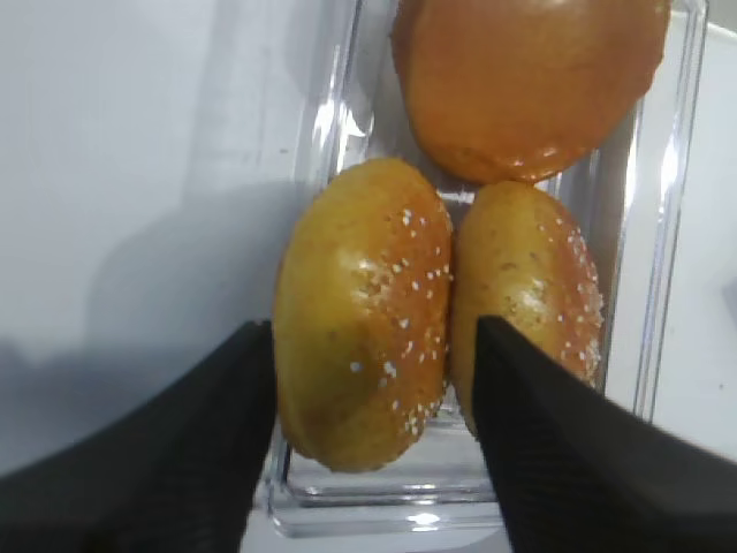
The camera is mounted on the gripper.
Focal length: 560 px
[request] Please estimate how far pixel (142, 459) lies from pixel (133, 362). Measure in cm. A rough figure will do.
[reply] Close to 14 cm.
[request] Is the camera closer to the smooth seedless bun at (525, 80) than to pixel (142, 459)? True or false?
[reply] false
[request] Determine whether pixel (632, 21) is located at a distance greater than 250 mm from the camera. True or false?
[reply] false
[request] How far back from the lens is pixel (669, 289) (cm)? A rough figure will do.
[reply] It's roughly 27 cm from the lens.
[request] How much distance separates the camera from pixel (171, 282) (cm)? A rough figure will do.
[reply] About 19 cm from the camera.
